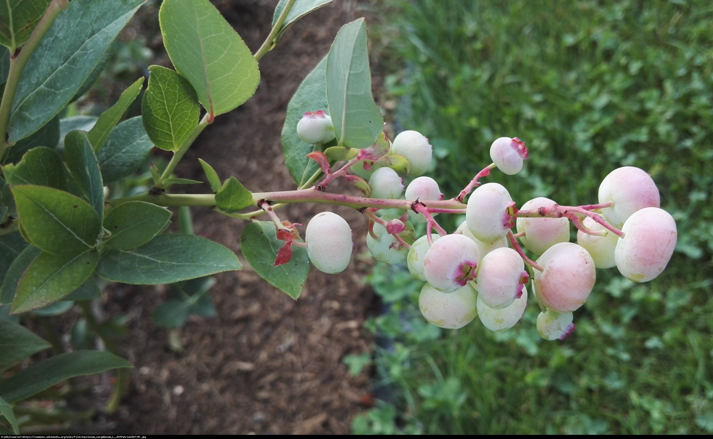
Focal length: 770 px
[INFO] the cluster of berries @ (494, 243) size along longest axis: 6.4 centimetres
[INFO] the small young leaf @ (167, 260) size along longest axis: 2.6 centimetres
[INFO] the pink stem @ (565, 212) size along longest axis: 1.8 centimetres
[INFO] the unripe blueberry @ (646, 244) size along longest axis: 1.3 centimetres
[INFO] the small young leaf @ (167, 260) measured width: 0.9 centimetres
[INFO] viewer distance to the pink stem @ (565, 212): 13.2 centimetres
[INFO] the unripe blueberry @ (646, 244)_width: 0.9 centimetres
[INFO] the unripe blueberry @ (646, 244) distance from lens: 12.7 centimetres
